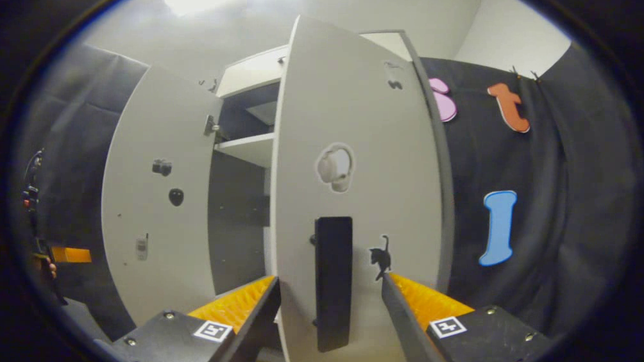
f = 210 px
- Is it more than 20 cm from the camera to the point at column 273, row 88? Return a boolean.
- true
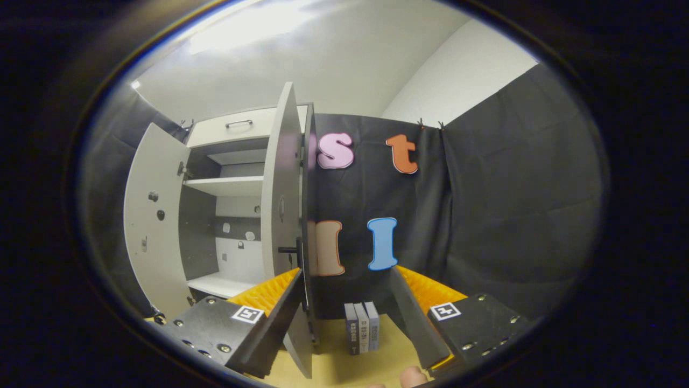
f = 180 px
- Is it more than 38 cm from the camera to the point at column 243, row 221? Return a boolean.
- true
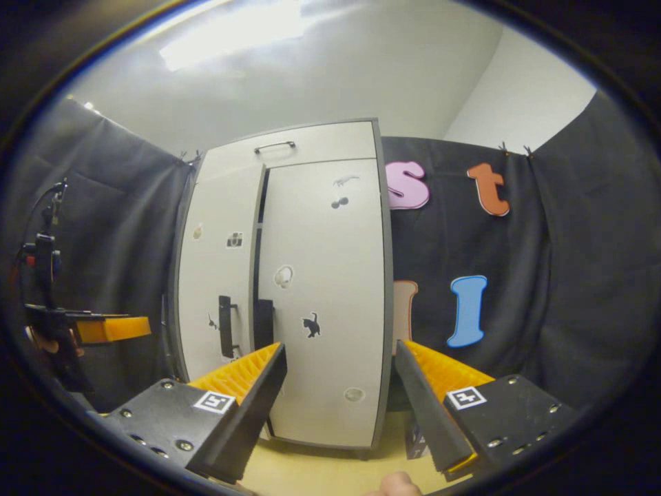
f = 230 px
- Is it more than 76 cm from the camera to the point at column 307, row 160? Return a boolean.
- false
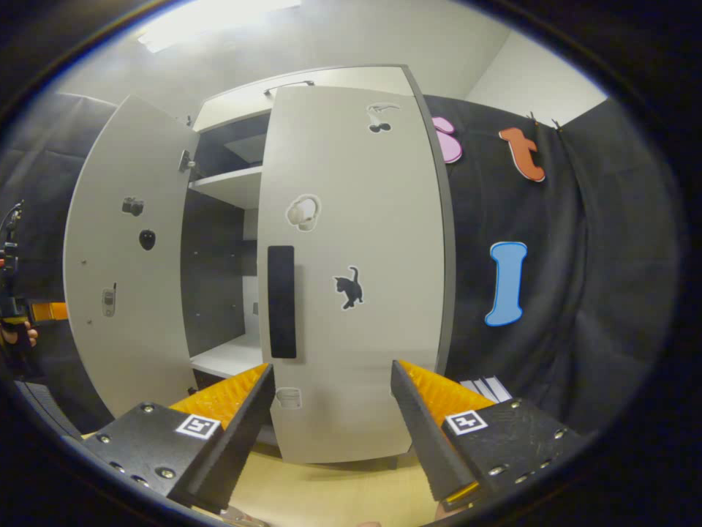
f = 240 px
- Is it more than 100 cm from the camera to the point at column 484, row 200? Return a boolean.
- false
